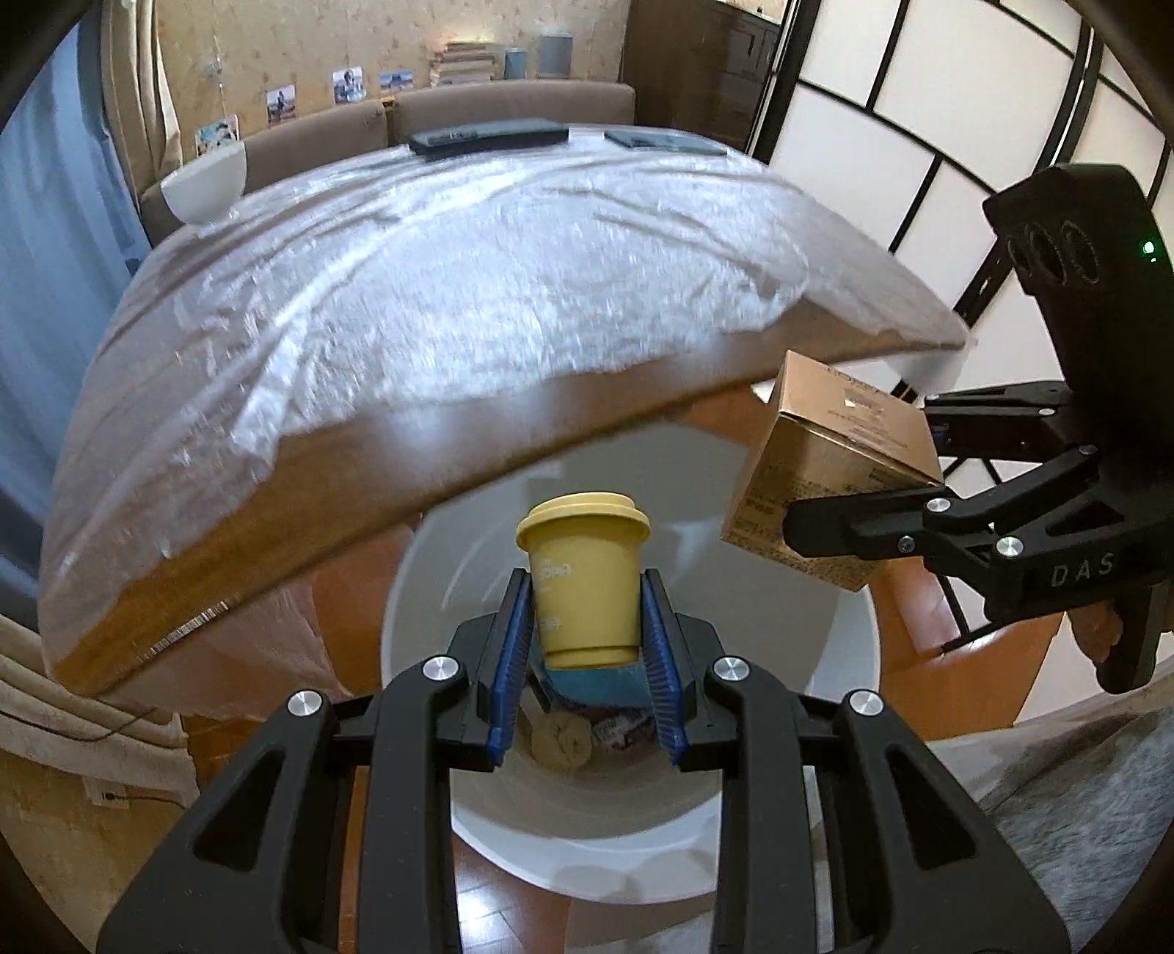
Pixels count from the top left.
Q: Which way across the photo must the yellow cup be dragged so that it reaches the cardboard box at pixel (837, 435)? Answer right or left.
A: right
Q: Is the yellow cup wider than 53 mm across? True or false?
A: false
